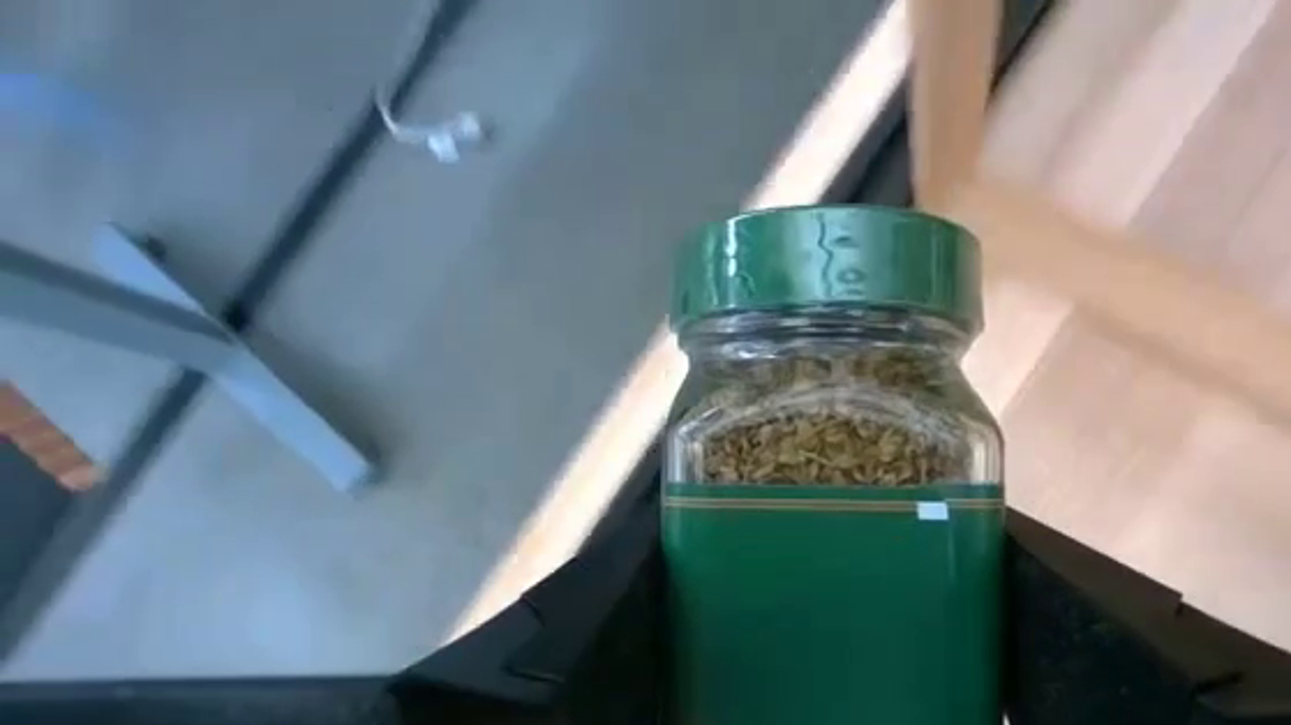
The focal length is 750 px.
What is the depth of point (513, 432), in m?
1.147
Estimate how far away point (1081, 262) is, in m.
0.217
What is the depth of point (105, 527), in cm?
122.1
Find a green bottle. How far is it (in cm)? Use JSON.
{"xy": [832, 532], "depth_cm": 8.4}
